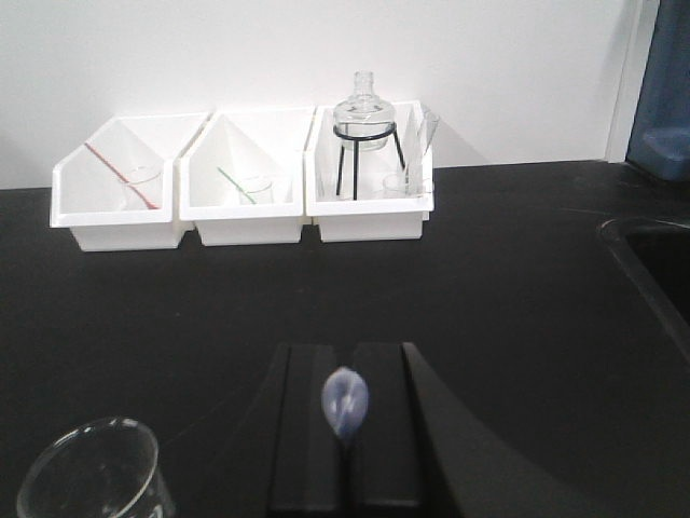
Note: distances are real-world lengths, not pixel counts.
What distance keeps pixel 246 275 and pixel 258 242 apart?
0.227ft

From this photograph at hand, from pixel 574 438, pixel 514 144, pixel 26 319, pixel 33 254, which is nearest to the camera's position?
pixel 574 438

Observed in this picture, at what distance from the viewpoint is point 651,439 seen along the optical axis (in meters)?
0.42

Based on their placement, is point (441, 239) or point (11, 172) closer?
point (441, 239)

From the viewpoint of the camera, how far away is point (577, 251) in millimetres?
635

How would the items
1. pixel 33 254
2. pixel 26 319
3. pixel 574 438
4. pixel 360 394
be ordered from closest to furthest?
pixel 360 394
pixel 574 438
pixel 26 319
pixel 33 254

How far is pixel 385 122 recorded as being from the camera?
660 mm

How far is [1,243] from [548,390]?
0.72 metres

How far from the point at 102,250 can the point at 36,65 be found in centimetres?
31.2

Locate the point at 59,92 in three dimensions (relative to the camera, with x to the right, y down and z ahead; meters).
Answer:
(-0.429, -0.226, 0.809)

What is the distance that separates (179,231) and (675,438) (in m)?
0.58

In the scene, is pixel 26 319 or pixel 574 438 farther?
pixel 26 319

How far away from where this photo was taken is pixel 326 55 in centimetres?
76.9

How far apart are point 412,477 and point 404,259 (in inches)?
22.40

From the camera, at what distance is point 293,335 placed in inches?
21.44

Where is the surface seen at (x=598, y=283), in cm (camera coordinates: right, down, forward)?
(27.6, 4.5, 58.4)

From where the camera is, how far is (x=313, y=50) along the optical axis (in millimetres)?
765

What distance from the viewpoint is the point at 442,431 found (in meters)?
0.08

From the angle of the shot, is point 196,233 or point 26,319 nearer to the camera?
point 26,319

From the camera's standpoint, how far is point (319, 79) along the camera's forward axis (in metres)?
0.79

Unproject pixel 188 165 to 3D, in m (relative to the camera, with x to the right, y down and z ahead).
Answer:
(-0.196, -0.096, 0.669)

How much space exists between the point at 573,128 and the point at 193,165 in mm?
561

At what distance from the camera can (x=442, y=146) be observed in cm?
84.0
